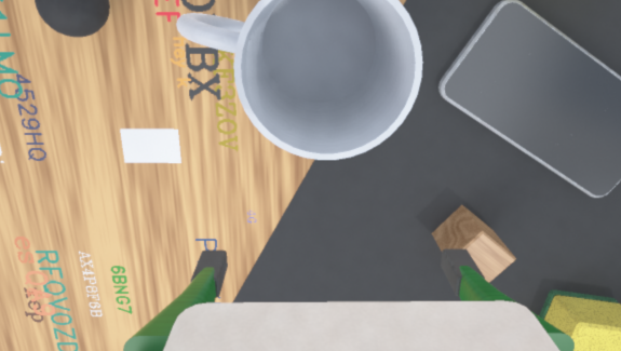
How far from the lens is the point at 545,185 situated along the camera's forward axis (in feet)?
1.06

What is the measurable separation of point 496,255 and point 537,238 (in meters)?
0.07

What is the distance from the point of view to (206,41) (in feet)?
0.62

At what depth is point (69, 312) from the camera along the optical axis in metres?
0.36

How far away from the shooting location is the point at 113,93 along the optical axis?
292 mm

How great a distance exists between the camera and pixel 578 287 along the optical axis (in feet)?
1.18

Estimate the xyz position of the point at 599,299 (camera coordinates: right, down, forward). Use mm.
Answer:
(235, 100, 358)

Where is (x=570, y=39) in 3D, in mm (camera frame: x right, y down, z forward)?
(169, -89, 276)

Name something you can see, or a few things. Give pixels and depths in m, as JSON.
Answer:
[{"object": "phone", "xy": [553, 99], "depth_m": 0.290}, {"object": "mug", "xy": [321, 63], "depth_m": 0.282}, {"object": "block", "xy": [474, 240], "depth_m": 0.293}, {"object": "ball", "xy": [71, 2], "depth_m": 0.234}, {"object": "sponge", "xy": [597, 339], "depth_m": 0.328}]

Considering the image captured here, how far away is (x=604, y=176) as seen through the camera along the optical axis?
12.32 inches

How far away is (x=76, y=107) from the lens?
0.969 ft

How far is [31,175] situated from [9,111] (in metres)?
0.05

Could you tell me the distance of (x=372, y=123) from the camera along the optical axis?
0.700 ft
